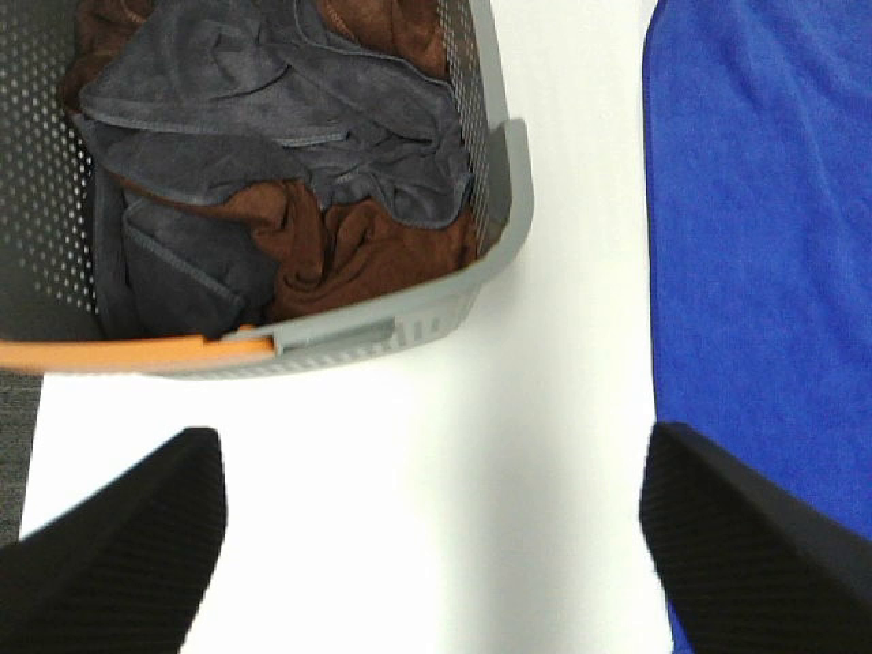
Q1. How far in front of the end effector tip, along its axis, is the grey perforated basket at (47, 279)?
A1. 23.6 centimeters

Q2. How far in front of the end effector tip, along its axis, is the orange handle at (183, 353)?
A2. 15.1 centimeters

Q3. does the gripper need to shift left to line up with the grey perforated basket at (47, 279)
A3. yes

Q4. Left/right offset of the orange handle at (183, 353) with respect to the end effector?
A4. 10.0 centimeters left

